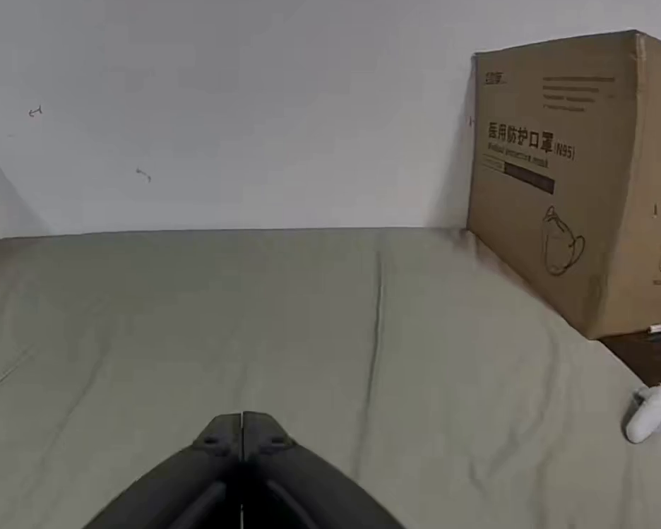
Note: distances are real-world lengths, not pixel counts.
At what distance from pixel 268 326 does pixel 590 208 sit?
1.929 ft

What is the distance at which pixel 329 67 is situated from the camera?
95.9 cm

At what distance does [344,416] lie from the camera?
44.6 cm

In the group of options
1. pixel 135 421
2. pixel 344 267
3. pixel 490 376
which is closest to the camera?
pixel 135 421

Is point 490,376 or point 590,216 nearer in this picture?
point 490,376

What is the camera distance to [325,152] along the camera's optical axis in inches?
41.03

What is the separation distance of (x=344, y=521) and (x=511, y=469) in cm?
40.3

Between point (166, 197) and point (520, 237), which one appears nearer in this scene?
point (520, 237)

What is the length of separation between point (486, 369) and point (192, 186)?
855mm

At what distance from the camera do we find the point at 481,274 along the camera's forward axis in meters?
0.85

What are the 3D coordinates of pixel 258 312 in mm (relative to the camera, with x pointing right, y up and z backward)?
(-119, -80, -657)

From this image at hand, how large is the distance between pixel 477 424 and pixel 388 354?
0.560 ft

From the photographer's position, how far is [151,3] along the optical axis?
2.709 feet

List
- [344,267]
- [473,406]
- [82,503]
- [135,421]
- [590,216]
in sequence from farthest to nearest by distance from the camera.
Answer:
[344,267], [590,216], [473,406], [135,421], [82,503]

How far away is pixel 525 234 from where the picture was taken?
0.84 m

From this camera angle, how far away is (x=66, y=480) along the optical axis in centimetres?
30.3

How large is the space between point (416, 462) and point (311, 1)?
3.312ft

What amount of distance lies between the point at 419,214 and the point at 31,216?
46.67 inches

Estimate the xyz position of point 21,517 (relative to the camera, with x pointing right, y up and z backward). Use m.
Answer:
(-0.273, -0.248, -0.248)

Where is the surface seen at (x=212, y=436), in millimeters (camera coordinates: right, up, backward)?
(-28, -44, -93)

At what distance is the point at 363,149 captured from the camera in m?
1.05

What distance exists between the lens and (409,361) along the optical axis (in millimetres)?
551

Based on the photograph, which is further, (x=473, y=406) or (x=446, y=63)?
(x=446, y=63)
